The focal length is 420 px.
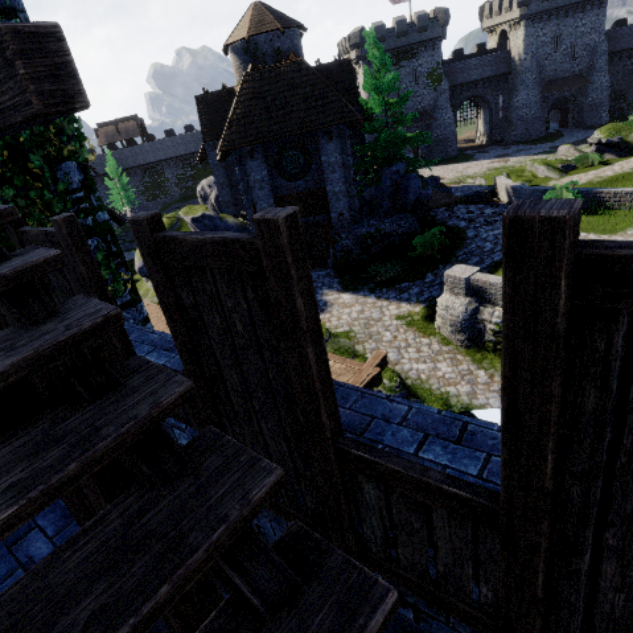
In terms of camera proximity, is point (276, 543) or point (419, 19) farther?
point (419, 19)

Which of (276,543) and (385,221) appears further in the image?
(385,221)

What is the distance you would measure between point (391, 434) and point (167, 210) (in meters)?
58.5

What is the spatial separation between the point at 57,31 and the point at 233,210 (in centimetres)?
3317

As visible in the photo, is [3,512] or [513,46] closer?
[3,512]

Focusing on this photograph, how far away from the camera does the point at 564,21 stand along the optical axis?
2092 inches

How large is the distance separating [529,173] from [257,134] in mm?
23560

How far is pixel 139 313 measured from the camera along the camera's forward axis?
905 cm

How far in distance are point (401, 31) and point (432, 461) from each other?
60055 mm

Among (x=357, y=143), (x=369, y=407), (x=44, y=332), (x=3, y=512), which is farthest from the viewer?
(x=357, y=143)

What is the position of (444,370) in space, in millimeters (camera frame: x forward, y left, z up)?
(16915, -4860, -2047)

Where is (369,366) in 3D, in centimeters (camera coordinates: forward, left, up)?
(1018, -120, -116)

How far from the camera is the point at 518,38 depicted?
54.4m

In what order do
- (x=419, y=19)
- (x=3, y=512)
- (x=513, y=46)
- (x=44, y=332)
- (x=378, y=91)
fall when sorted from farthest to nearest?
(x=513, y=46) > (x=419, y=19) > (x=378, y=91) > (x=44, y=332) > (x=3, y=512)

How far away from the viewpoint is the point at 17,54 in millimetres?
1710

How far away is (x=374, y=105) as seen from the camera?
23.0 metres

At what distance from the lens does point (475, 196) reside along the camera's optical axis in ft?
86.6

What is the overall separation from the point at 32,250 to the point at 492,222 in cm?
2278

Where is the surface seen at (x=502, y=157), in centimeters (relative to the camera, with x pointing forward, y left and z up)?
(5041, -2128, 1844)

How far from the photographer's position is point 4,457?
1099 millimetres

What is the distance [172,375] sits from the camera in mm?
1316

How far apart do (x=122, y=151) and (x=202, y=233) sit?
64270 mm

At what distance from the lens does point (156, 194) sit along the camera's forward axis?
196 ft
